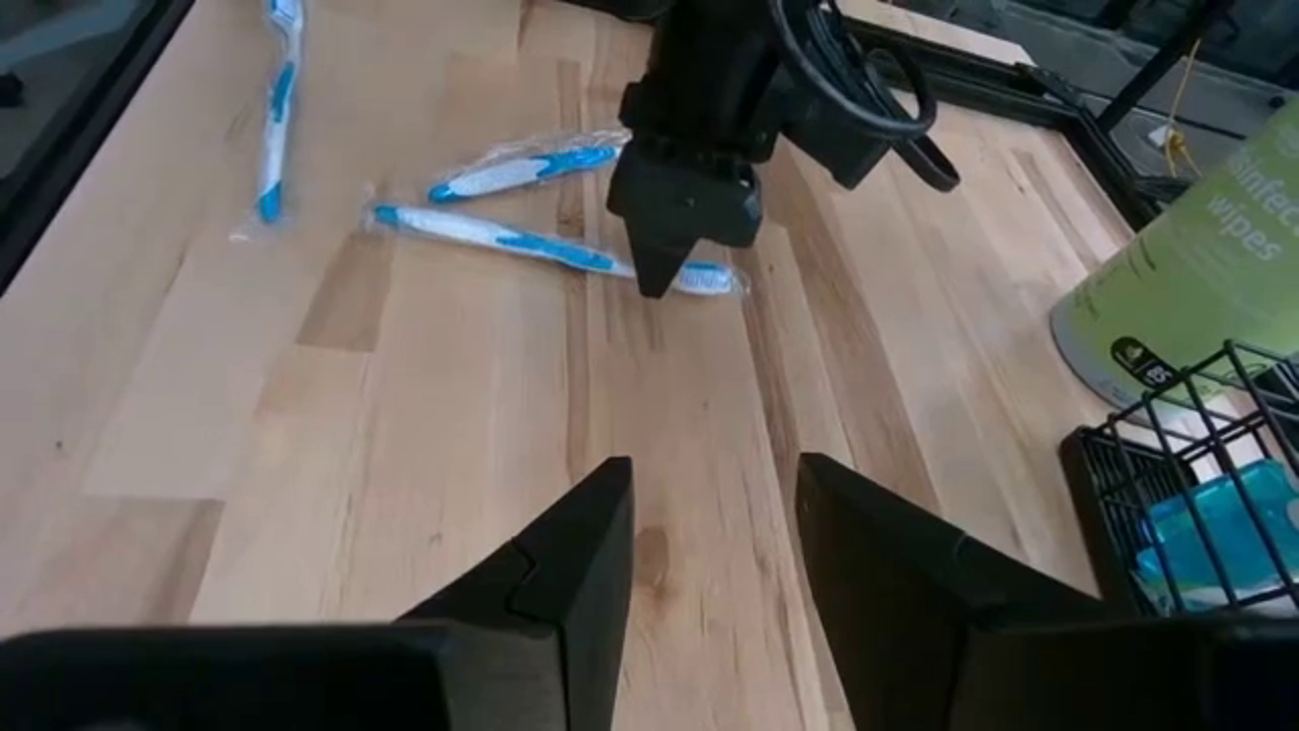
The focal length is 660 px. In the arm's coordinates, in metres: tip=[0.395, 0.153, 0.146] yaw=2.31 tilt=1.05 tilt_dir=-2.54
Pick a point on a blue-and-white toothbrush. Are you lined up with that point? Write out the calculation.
Blue-and-white toothbrush: pixel (502, 173)
Spot straight below the gripper: (588, 695)
Offset right in the image ≈ -0.068 m
Offset up in the image ≈ 0.255 m
Image right, in the arm's axes = (cos(yaw), sin(yaw)) = (cos(2.31), sin(2.31)) = (-0.674, 0.739)
Image up, in the arm's axes = (-sin(yaw), cos(yaw)) = (-0.739, -0.674)
Move = offset right * image right + offset up * image up = -0.068 * (-0.674, 0.739) + 0.255 * (-0.739, -0.674) = (-0.143, -0.222) m
Target = tip + move = (0.395, 0.153) + (-0.143, -0.222) = (0.252, -0.069) m
Distance to move = sqrt((-0.143)^2 + (-0.222)^2) = 0.264 m
Lined up (within 0.02 m)? 0.264 >= 0.02, so no
